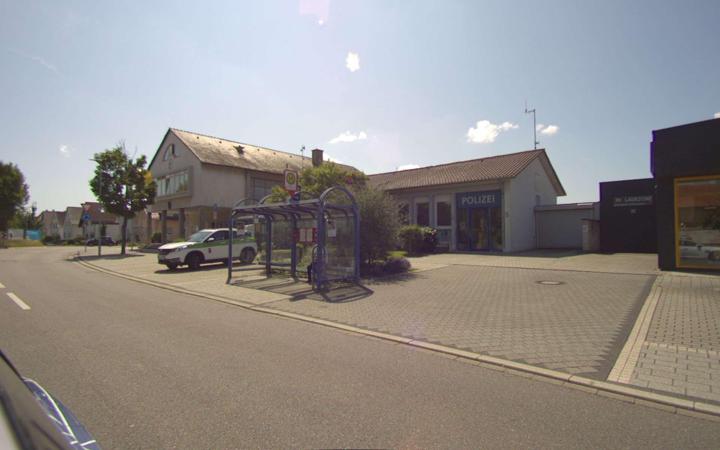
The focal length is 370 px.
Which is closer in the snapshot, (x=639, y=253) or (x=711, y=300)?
(x=711, y=300)

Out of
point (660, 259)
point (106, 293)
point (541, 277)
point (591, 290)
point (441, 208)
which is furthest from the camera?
point (441, 208)

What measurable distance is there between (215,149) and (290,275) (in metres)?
27.0

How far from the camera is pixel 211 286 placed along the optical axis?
10.7m

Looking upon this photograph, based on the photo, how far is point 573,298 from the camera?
7846 mm

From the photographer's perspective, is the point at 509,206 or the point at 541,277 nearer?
the point at 541,277

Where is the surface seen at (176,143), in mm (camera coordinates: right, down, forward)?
(-16608, -7278, 34928)

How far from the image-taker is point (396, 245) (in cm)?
1301

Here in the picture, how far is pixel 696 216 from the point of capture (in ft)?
39.2

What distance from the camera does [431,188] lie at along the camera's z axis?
24.0 metres

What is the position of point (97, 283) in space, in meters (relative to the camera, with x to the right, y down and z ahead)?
(-7.80, 1.77, 11.35)

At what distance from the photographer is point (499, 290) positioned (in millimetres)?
8946

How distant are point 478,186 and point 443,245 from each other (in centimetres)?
424

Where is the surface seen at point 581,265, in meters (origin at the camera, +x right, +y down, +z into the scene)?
(8.15, 1.47, 13.43)

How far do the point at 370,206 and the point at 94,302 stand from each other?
797cm

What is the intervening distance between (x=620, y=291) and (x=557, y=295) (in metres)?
1.47

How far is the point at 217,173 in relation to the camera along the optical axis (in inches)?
1291

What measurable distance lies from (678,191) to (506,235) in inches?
357

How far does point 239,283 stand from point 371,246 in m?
4.86

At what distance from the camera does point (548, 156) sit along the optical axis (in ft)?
81.3

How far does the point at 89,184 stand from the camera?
2718 cm

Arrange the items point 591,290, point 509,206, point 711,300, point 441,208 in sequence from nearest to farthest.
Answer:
1. point 711,300
2. point 591,290
3. point 509,206
4. point 441,208

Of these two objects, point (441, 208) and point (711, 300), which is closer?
point (711, 300)
